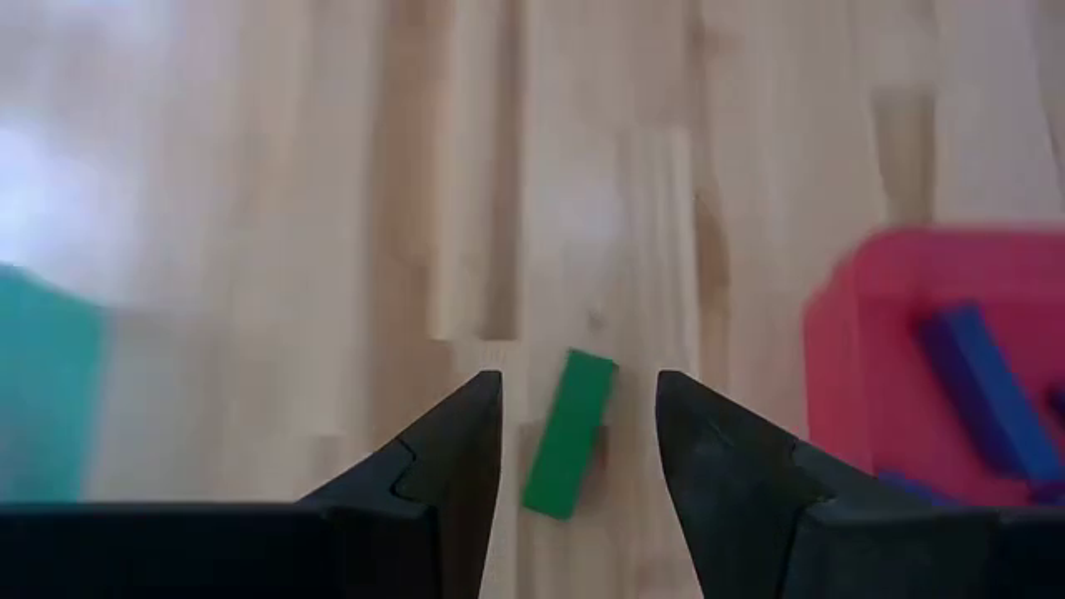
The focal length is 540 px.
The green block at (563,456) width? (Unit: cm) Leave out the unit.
2.3
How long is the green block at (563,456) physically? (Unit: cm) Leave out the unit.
7.6
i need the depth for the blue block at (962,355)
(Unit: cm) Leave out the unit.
23.0
